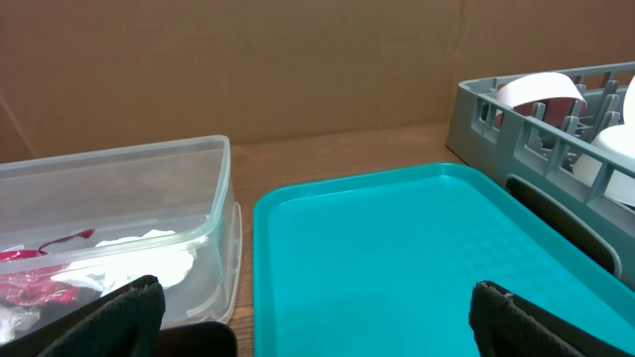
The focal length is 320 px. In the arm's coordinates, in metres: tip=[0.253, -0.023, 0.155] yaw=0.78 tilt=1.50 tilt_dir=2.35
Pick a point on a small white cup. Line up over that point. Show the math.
Small white cup: at (613, 140)
Where the gripper would land: below the picture
Gap right in the picture ≈ 0.286 m
Gap up in the picture ≈ 0.224 m
Picture right, in the arm's axes = (cos(yaw), sin(yaw)) = (cos(0.78), sin(0.78)) = (0.711, 0.703)
Picture up, in the arm's axes = (-sin(yaw), cos(yaw)) = (-0.703, 0.711)
Move = gap right * picture right + gap up * picture up = 0.286 * (0.711, 0.703) + 0.224 * (-0.703, 0.711) = (0.046, 0.360) m
Target = tip + move = (0.253, -0.023) + (0.046, 0.360) = (0.299, 0.337) m
Length of the move = sqrt(0.046^2 + 0.360^2) = 0.363 m
Lined up already (within 0.02 m)? 0.363 >= 0.02, so no
